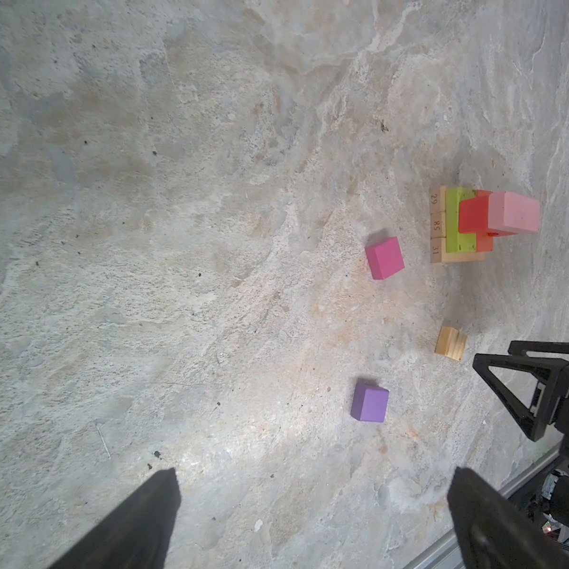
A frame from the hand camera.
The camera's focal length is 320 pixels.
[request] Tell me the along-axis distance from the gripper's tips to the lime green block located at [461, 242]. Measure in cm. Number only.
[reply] 25.5
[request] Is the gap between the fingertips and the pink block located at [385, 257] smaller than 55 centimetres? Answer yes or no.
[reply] yes
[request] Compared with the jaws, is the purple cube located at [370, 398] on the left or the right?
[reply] right
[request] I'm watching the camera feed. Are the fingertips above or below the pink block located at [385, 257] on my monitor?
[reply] below
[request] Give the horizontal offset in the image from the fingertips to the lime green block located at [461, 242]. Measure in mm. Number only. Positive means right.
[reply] +155
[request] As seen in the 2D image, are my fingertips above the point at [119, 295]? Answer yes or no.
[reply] no
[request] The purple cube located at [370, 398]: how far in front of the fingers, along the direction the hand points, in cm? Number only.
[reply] 16.5
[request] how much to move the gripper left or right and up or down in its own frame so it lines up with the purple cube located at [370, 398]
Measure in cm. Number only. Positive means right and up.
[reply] (+5.4, -11.8)
